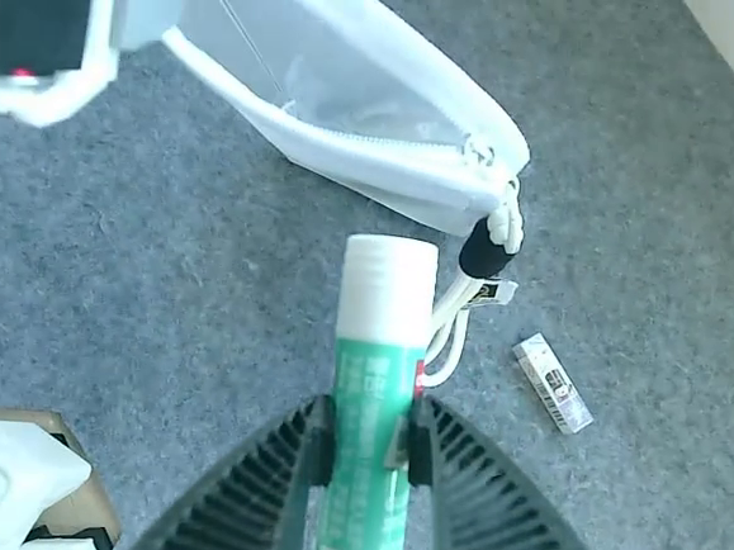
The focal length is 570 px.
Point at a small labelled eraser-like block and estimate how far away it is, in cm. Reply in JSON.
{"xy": [540, 364], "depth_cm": 33.6}
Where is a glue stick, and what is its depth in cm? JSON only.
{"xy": [388, 275], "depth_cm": 12.5}
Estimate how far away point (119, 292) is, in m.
0.324
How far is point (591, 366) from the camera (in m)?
0.357
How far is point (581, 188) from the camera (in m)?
0.391
